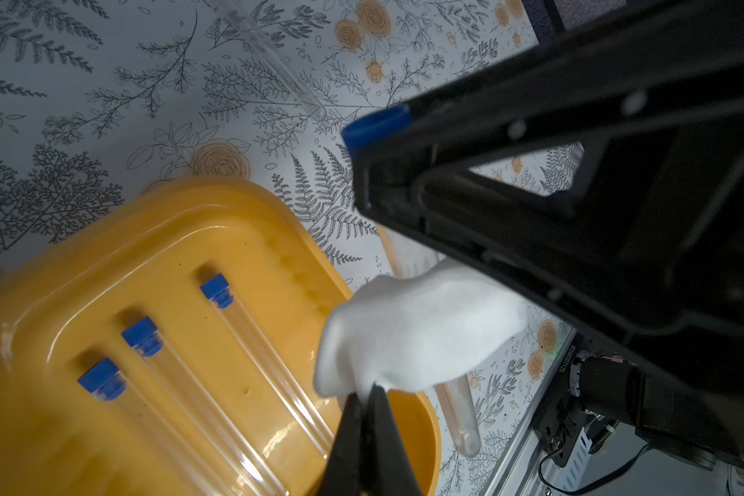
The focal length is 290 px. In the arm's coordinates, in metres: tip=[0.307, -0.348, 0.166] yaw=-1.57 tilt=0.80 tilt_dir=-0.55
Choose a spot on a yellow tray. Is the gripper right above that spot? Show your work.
Yellow tray: at (32, 437)
Spot straight below the gripper: (273, 340)
Error right in the picture ≈ -0.114 m
Error up in the picture ≈ -0.030 m
Picture right, in the arm's axes = (cos(yaw), sin(yaw)) = (cos(-1.57), sin(-1.57)) = (0.001, -1.000)
Picture up, in the arm's axes = (-sin(yaw), cos(yaw)) = (1.000, 0.001)
Move = error right · picture right + error up · picture up = -0.114 · (0.001, -1.000) + (-0.030) · (1.000, 0.001) = (-0.030, 0.114) m
New position = tip + move = (0.307, -0.348) + (-0.030, 0.114) = (0.277, -0.234) m
Distance to move = √((-0.030)² + 0.114²) = 0.118 m
Lined up (within 0.02 m)? 0.118 ≥ 0.02, so no
